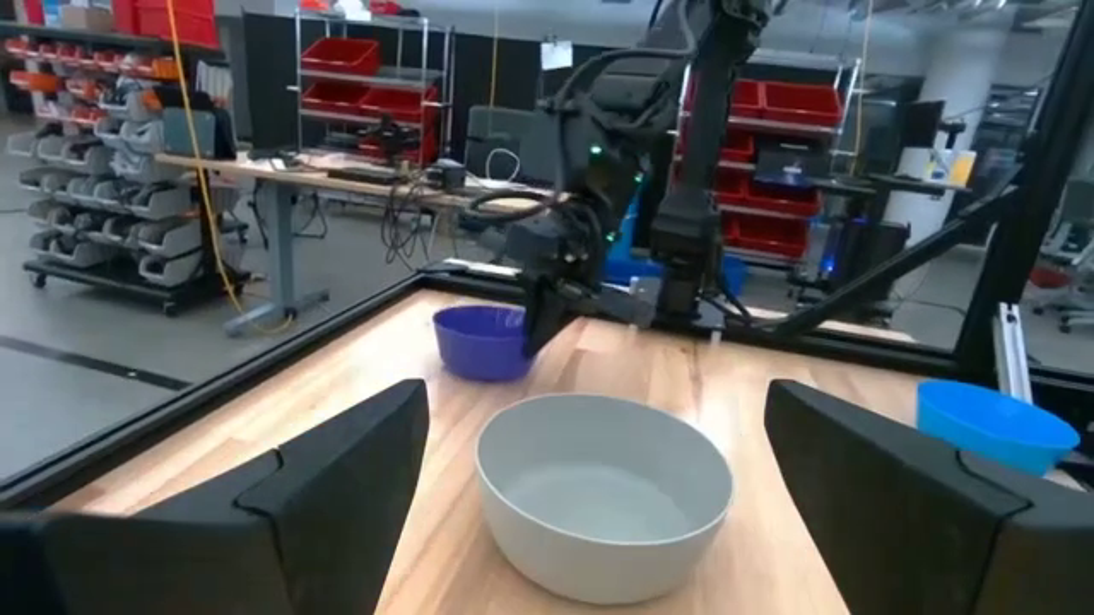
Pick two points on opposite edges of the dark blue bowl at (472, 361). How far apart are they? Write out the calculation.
Real size ≈ 8.6 cm
Edges: (438, 344), (523, 344)
Size in the image = 523 - 438 = 85 px
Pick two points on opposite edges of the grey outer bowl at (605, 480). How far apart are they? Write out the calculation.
Real size ≈ 14.6 cm
Edges: (482, 499), (729, 499)
Size in the image = 729 - 482 = 247 px
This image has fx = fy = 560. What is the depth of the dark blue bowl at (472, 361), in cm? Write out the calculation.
Distance from the camera = focal length × real size / size in the image = 560 × 8.6 / 85 = 56.7 cm
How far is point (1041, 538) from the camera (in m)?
0.054
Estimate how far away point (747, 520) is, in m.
0.392
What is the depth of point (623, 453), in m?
0.406
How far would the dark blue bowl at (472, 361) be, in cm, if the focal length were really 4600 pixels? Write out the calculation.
Distance from the camera = focal length × real size / size in the image = 4600 × 8.6 / 85 = 465.4 cm
